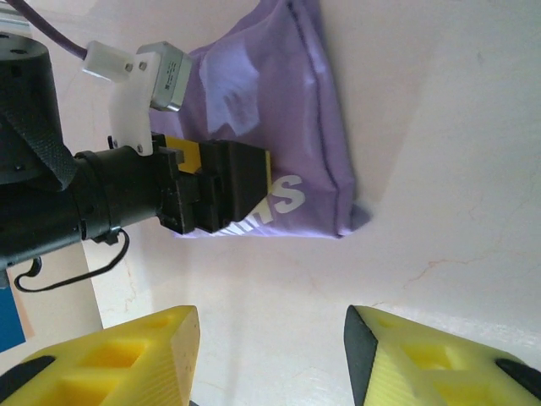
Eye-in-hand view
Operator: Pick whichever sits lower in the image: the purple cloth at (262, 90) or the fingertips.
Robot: the fingertips
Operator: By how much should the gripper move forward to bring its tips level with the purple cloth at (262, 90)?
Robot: 20.2 cm
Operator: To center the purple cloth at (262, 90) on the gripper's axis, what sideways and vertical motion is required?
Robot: 0.8 cm to the left; 3.4 cm up
